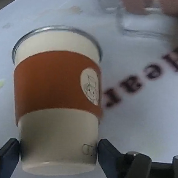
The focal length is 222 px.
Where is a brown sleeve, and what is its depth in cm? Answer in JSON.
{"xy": [57, 95], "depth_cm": 13.8}
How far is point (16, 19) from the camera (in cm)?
36.8
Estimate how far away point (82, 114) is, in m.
0.138
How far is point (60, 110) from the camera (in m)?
0.135
